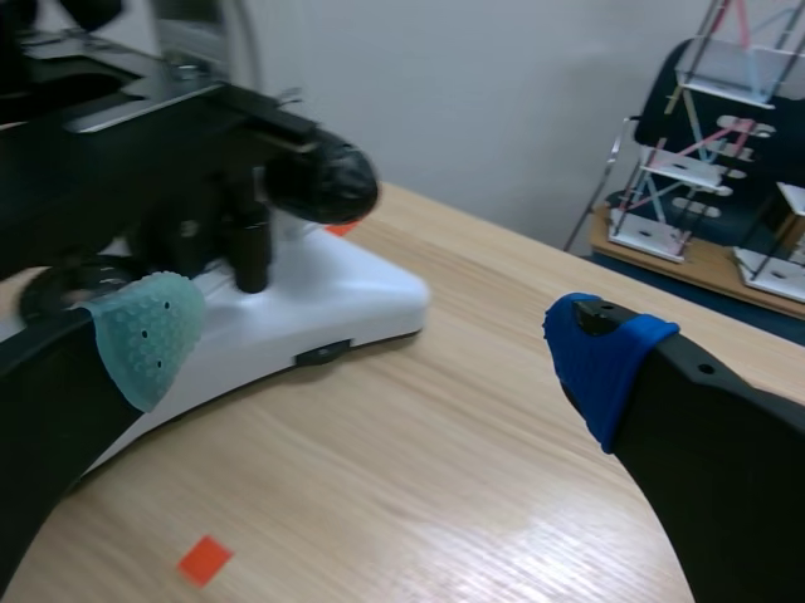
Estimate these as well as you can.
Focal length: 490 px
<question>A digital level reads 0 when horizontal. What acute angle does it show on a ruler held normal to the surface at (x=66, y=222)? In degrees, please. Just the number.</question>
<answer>4</answer>
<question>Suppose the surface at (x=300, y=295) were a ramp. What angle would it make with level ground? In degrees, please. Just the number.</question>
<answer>25</answer>
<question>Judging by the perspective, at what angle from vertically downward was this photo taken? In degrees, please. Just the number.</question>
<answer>48</answer>
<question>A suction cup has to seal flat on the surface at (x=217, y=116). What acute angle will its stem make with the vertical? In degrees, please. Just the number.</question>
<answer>3</answer>
